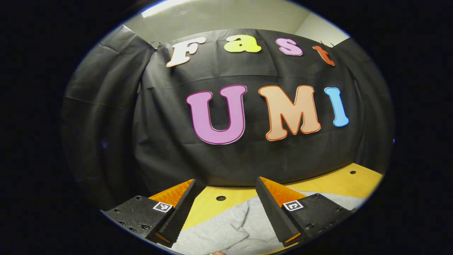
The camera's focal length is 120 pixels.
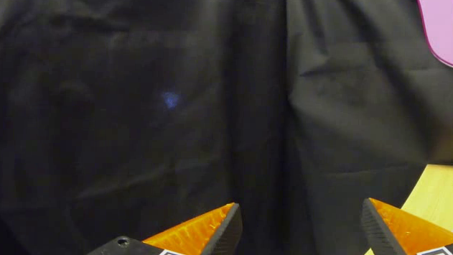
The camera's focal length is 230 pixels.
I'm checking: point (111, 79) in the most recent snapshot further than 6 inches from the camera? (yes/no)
Yes
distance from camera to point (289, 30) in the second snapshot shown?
25.5 inches
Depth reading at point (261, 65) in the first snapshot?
21.7 inches
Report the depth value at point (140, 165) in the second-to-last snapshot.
20.9 inches
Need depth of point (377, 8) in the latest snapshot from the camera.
17.8 inches
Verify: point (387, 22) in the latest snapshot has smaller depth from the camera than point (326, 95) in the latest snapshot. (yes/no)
Yes
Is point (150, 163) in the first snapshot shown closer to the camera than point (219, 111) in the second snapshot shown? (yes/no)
No
